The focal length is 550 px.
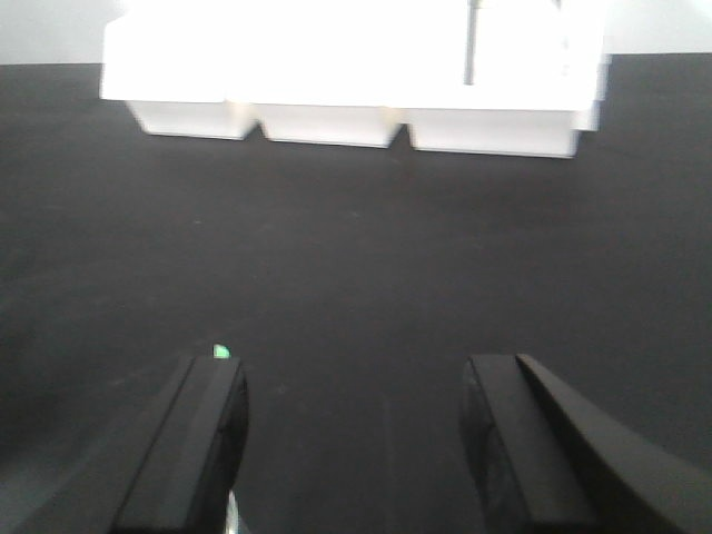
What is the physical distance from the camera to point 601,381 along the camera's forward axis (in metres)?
0.280

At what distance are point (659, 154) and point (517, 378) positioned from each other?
0.390 m

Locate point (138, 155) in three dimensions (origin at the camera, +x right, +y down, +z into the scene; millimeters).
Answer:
(-226, -98, 579)

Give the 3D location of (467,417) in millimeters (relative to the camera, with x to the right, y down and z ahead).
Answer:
(22, 32, 105)

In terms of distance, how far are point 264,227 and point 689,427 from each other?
306mm

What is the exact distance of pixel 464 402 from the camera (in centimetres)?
10.9

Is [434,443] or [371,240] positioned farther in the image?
[371,240]

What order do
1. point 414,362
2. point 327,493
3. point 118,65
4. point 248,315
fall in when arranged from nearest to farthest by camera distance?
point 327,493
point 414,362
point 248,315
point 118,65

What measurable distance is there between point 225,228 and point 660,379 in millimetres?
318

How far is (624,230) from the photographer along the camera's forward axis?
0.362 metres

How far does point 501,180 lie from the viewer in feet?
1.401

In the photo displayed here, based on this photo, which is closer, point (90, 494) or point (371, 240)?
point (90, 494)

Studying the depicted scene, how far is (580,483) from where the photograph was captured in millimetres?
75

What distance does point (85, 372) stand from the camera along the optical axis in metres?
0.349

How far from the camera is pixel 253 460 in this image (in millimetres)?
280

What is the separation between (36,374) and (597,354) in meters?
0.339

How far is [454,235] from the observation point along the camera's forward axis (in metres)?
0.388

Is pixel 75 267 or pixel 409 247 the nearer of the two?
pixel 409 247

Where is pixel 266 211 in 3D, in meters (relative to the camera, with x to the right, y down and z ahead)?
(-0.072, -0.030, 0.454)

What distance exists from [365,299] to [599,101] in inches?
11.77

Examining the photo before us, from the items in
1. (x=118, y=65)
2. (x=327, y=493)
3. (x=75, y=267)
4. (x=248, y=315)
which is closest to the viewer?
(x=327, y=493)

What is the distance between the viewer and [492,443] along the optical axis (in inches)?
3.46

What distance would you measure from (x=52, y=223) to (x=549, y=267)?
426mm
